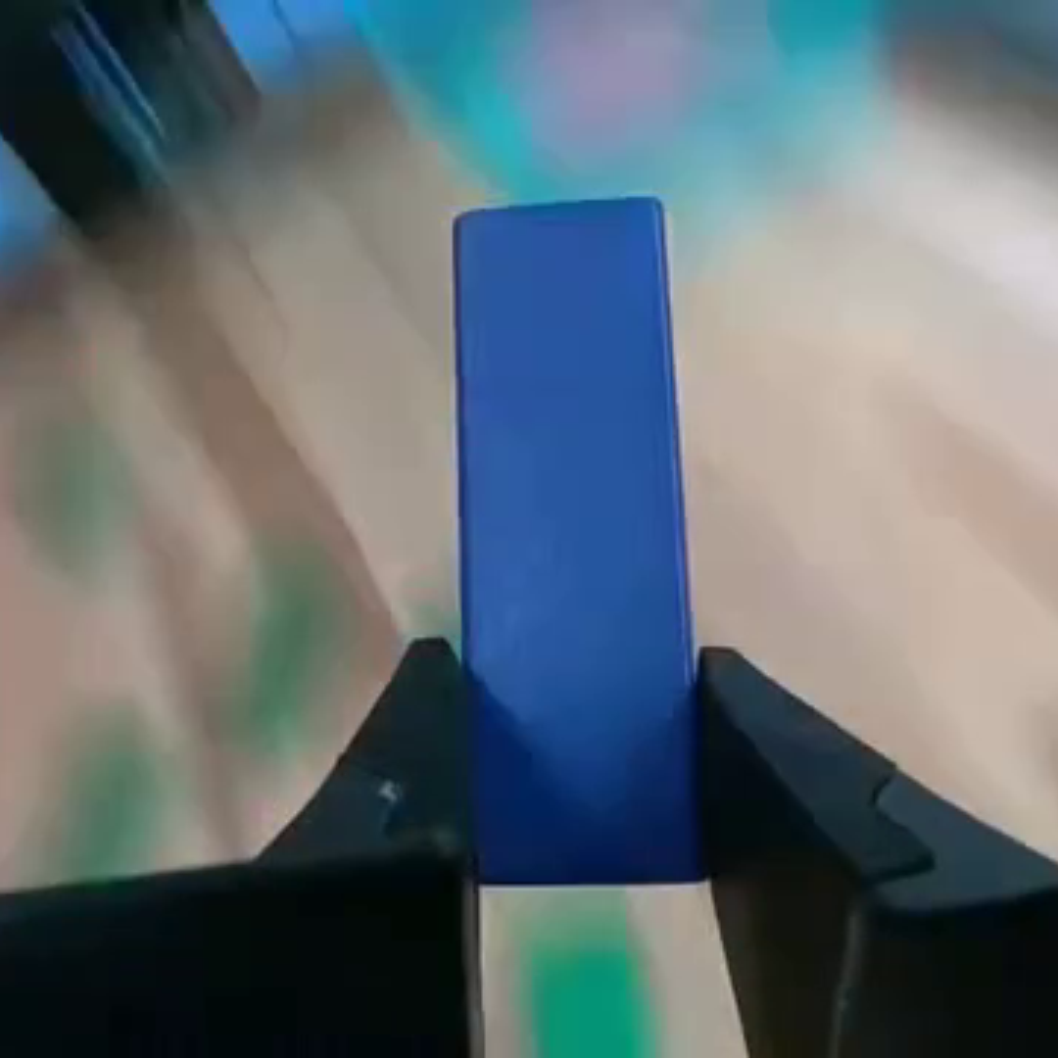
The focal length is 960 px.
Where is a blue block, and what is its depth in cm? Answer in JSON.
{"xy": [574, 559], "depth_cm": 9.8}
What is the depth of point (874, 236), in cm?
38.0
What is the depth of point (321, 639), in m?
0.354
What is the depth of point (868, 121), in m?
0.422
